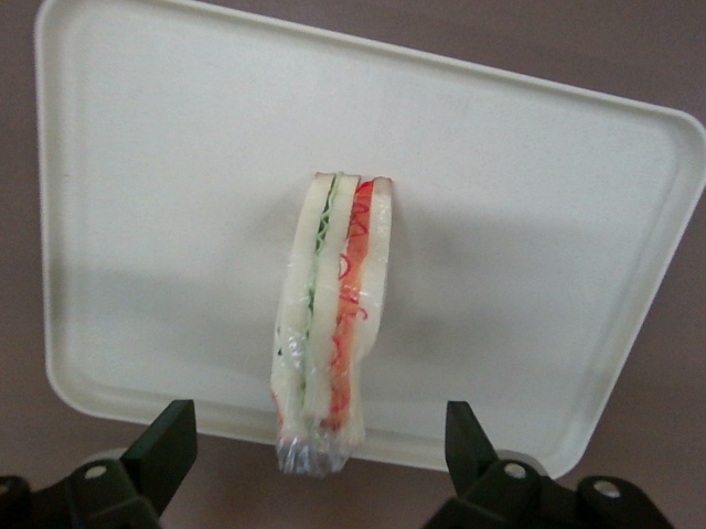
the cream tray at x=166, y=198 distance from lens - 26 cm
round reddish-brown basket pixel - not found
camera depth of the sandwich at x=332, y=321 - 20 cm
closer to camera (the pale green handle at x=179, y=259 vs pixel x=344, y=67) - pale green handle not found
